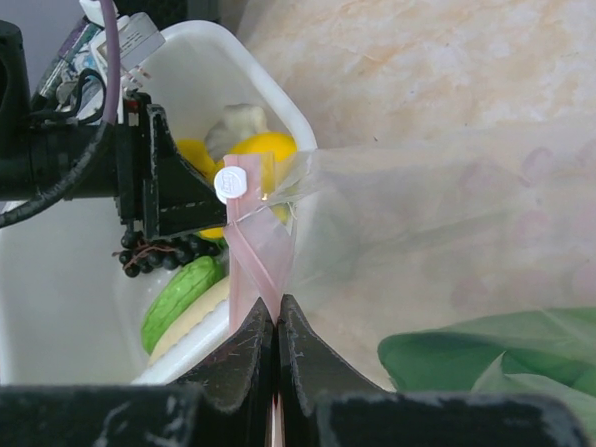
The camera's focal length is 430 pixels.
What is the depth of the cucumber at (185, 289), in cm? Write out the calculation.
Actual size ≈ 11.3 cm
Endpoints: (142, 336), (214, 260)
Apparent size = √((214 − 142)² + (336 − 260)²) = 105 px
Distance = focal length × actual size ÷ apparent size = 430 × 11.3 ÷ 105 = 46.3 cm
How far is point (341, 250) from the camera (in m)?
0.39
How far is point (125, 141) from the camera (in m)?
0.29
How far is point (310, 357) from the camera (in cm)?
9.1
